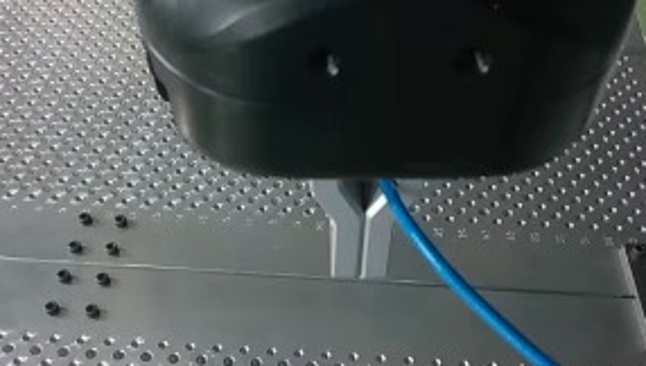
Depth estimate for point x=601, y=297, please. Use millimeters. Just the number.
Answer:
537
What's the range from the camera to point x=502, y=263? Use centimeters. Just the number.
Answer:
55.6
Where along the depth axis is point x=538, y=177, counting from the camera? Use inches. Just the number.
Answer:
24.7
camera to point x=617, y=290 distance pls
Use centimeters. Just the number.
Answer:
54.2
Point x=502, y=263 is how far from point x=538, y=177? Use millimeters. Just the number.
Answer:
111
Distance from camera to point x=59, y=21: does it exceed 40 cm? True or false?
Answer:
true
